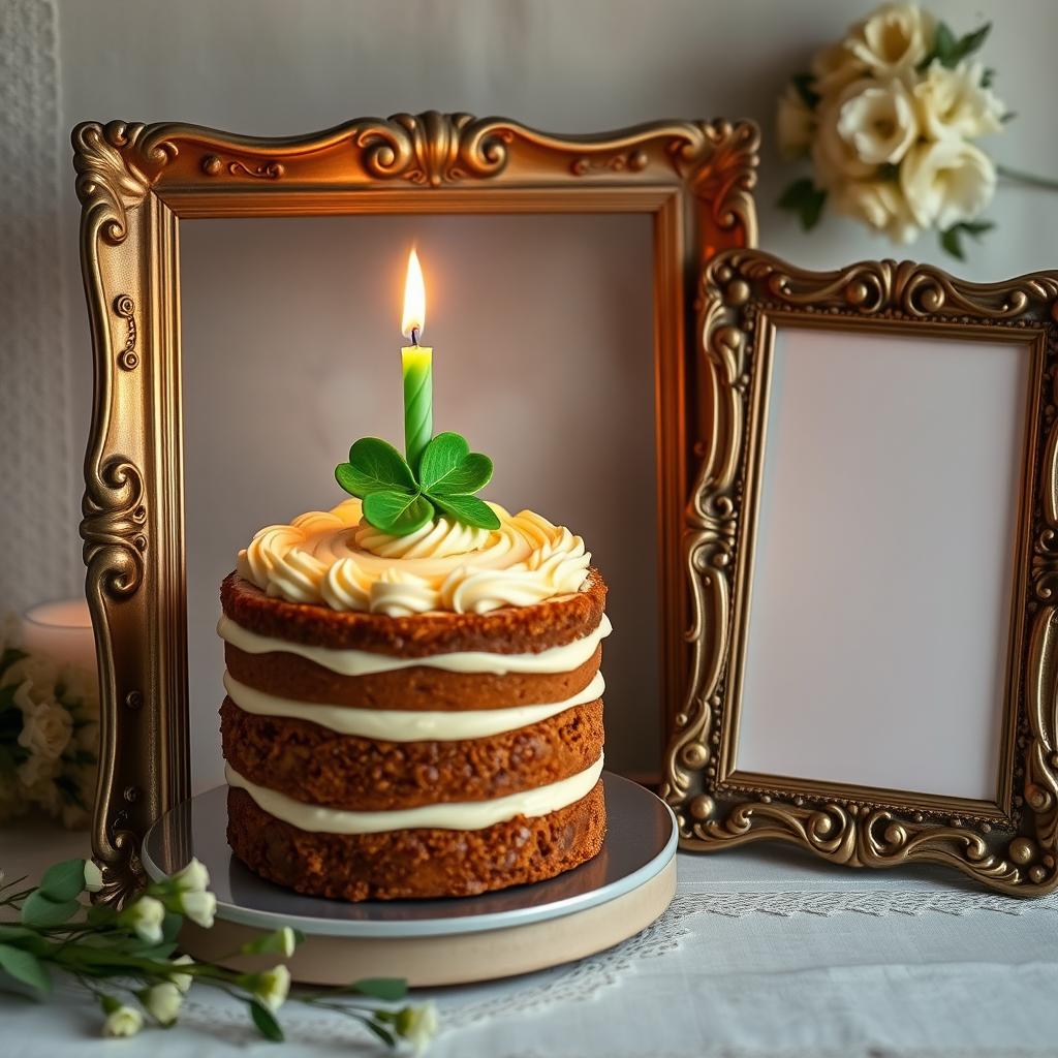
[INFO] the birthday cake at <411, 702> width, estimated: 4.6 in
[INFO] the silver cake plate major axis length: 6.0 in
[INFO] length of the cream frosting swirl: 4.2 in
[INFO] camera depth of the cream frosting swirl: 23.8 in
